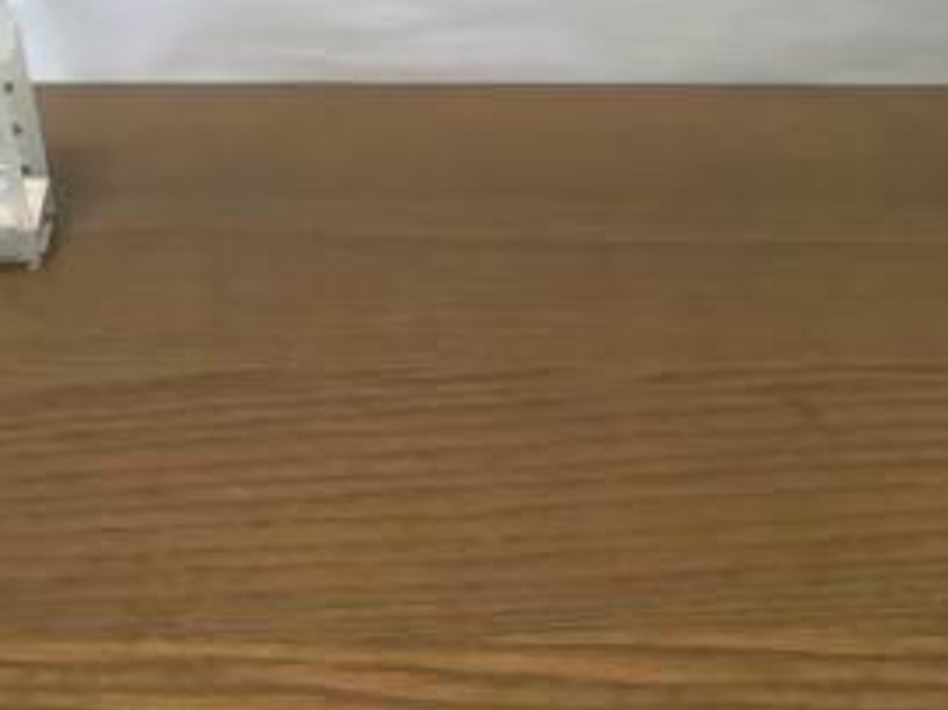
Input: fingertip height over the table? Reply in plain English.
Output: The drop is 16.9 centimeters.
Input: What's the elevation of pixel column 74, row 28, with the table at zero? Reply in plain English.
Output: Its height is 3.1 centimeters.
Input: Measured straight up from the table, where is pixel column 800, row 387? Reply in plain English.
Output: It's 0.0 centimeters up.
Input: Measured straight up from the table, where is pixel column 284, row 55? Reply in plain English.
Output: It's 1.7 centimeters up.
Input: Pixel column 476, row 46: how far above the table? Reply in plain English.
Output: Its height is 2.3 centimeters.
